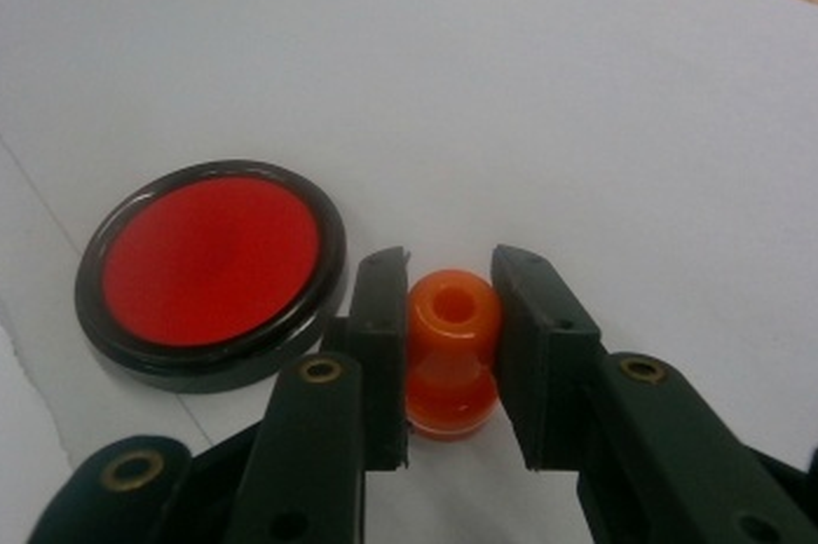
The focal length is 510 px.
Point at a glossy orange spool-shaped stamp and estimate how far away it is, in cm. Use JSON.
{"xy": [448, 352], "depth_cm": 8.9}
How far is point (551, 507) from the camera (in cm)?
10.4
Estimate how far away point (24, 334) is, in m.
0.132
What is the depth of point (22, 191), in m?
0.163
